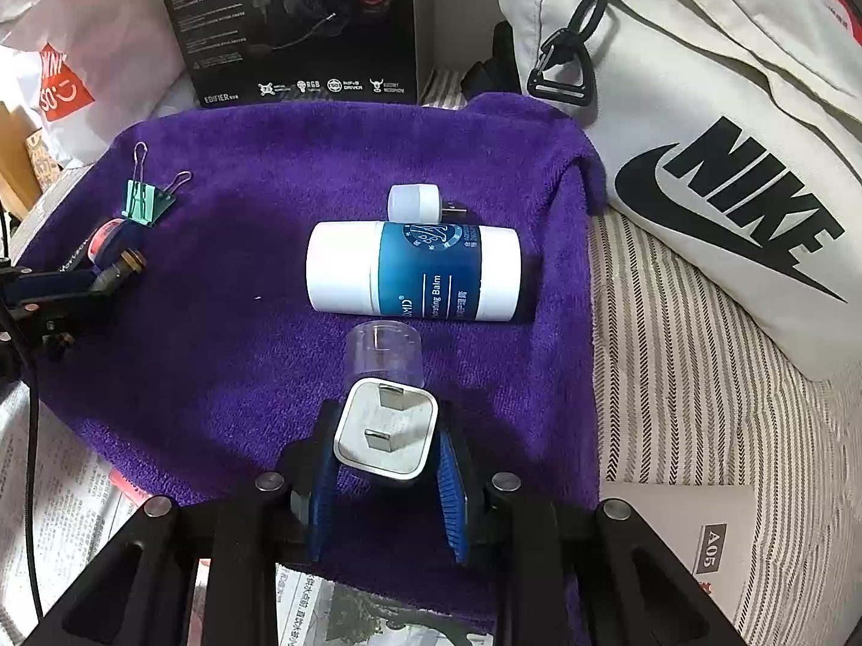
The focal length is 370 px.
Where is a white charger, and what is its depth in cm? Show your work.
Pixel: (384, 433)
Endpoints: (342, 415), (431, 442)
Apparent span = √((431 − 342)² + (442 − 415)²) = 93 px
Actual span ≈ 2.6 cm
Depth = focal length × actual span ÷ apparent span = 370 × 2.6 ÷ 93 = 10.3 cm
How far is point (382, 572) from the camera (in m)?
0.099
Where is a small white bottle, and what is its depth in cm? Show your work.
Pixel: (451, 273)
Endpoints: (306, 268), (520, 274)
Apparent span = √((520 − 306)² + (274 − 268)²) = 214 px
Actual span ≈ 7.4 cm
Depth = focal length × actual span ÷ apparent span = 370 × 7.4 ÷ 214 = 12.8 cm
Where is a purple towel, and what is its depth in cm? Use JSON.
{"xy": [214, 365], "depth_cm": 14.5}
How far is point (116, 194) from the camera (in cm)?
21.8
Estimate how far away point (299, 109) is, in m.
0.195
